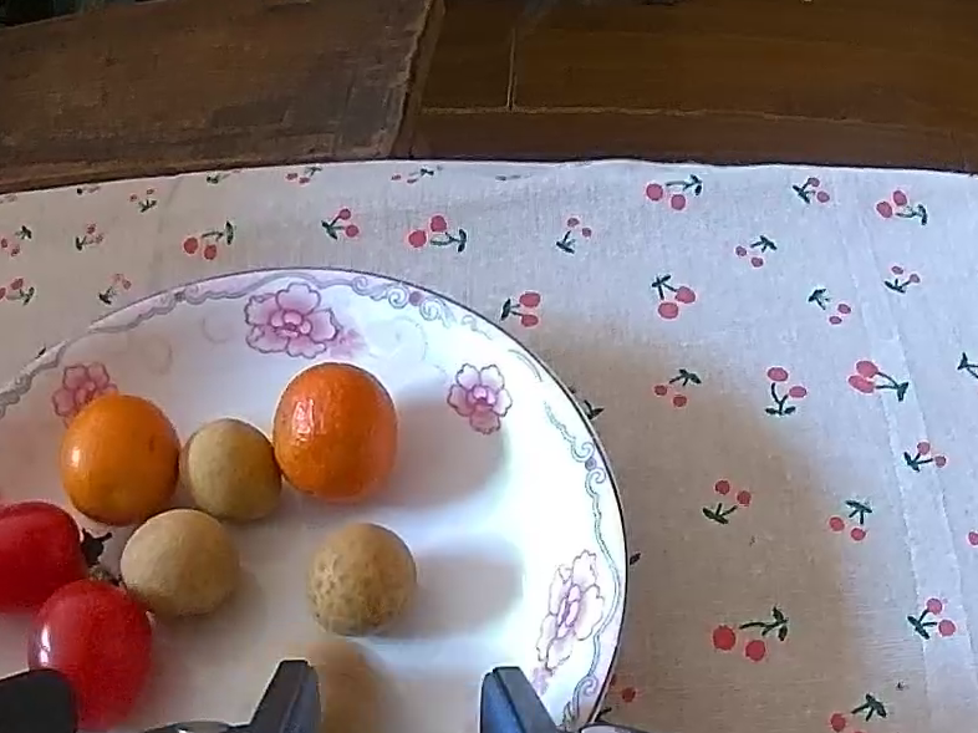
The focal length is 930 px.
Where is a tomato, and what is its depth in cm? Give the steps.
Location: (91, 631)
Edges: (54, 593), (134, 697)
Size in pixels = sqrt((134 - 54)^2 + (697 - 593)^2) = 131 px
Actual size: about 3.1 cm
Distance = focal length * actual size / size in pixels = 930 * 3.1 / 131 = 22.0 cm
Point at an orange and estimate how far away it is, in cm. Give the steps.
Location: (334, 434)
Edges: (334, 364), (334, 499)
Size in pixels = 499 - 364 = 135 px
Actual size: about 3.3 cm
Distance = focal length * actual size / size in pixels = 930 * 3.3 / 135 = 22.7 cm
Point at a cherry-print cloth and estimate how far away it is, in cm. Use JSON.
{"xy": [921, 525], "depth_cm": 21.5}
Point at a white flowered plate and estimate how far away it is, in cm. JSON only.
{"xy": [499, 497], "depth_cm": 22.8}
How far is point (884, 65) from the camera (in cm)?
73.2
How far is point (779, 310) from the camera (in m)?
0.262
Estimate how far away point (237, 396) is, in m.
0.264
